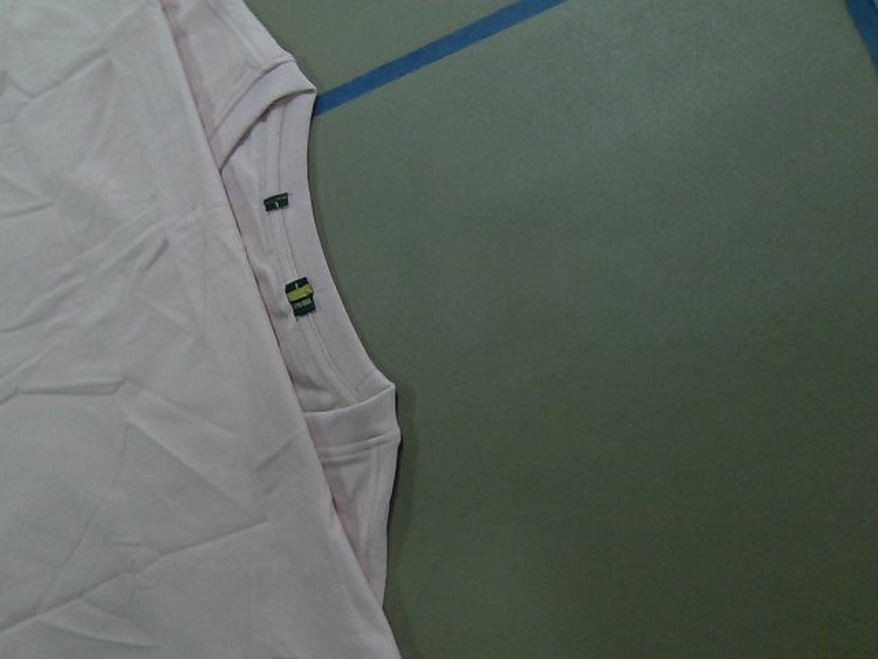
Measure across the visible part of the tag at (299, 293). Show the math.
Actual size ≈ 1.6 cm
Edge pixels: (295, 282), (307, 312)
Size in pixels = sqrt((307 - 295)^2 + (312 - 282)^2) = 32 px
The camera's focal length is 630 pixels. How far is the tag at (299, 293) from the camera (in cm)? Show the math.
Depth = focal length * actual size / size in pixels = 630 * 1.6 / 32 = 31.5 cm
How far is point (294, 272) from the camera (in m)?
0.302
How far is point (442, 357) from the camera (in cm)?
27.7
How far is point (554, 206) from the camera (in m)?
0.270
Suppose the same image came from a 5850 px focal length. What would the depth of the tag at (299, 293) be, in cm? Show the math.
Depth = focal length * actual size / size in pixels = 5850 * 1.6 / 32 = 292.5 cm
